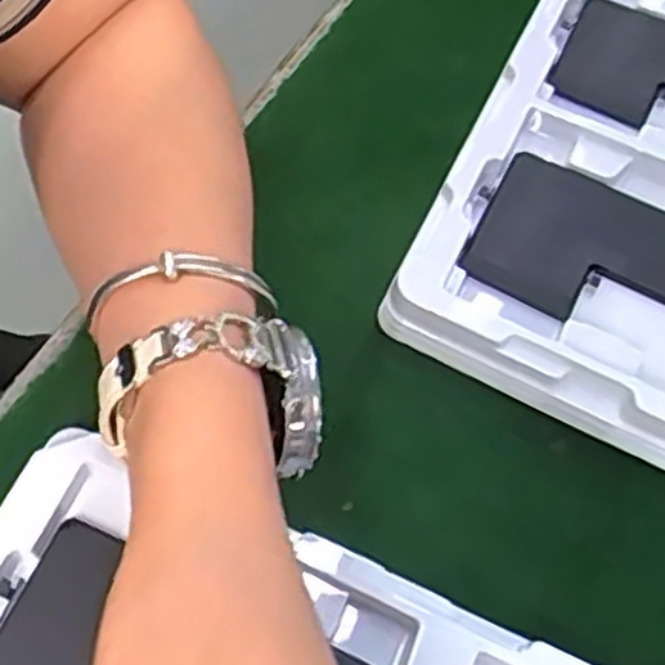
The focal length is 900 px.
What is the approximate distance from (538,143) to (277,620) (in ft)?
0.761

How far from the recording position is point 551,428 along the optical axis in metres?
0.339

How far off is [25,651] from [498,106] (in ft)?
0.845

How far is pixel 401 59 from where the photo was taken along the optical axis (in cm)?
40.8

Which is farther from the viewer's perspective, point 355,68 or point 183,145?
point 355,68

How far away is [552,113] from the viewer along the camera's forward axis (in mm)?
366

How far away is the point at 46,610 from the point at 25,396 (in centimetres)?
7.5

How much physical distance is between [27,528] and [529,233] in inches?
7.92

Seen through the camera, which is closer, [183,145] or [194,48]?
[183,145]

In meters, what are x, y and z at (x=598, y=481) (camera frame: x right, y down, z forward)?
(0.093, 0.051, 0.329)

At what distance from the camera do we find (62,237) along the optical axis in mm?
315

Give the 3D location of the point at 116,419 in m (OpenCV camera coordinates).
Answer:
(-0.061, 0.024, 0.257)

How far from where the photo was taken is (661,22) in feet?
1.307

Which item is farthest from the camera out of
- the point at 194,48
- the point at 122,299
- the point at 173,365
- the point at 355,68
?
the point at 355,68

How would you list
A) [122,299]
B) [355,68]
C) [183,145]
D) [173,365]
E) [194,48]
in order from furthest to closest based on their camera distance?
[355,68] > [194,48] > [183,145] > [122,299] > [173,365]

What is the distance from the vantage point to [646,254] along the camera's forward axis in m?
0.339

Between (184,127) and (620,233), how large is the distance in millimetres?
167

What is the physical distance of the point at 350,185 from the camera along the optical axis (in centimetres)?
38.2

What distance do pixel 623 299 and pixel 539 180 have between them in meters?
0.056

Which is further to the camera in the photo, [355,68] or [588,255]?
[355,68]

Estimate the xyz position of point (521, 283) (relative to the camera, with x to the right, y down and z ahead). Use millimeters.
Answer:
(68, -18, 331)

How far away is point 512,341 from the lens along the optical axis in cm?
31.4

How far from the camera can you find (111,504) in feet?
0.960
